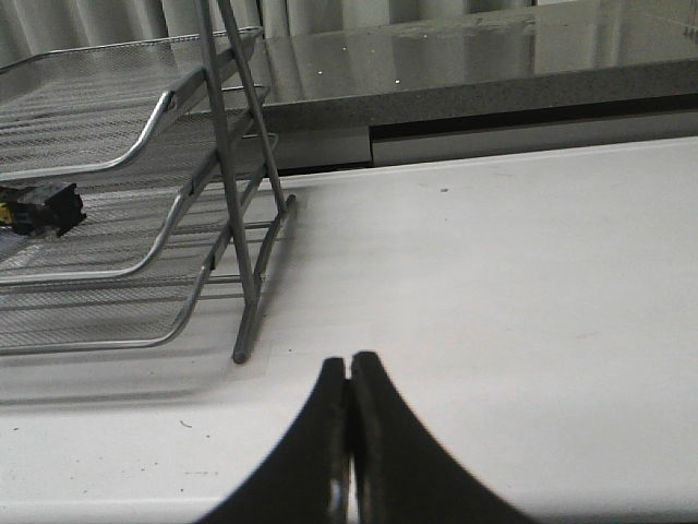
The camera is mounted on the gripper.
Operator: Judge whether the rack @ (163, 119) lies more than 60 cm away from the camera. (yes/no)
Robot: No
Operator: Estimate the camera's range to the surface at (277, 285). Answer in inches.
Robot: I'd say 18.9 in.
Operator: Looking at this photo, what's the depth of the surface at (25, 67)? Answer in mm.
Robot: 570 mm or so.
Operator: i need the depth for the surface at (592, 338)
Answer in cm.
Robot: Somewhere near 37.2 cm.
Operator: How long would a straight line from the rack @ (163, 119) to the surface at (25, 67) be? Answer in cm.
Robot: My estimate is 35.3 cm.
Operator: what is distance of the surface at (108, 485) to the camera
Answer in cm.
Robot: Its depth is about 31.6 cm.
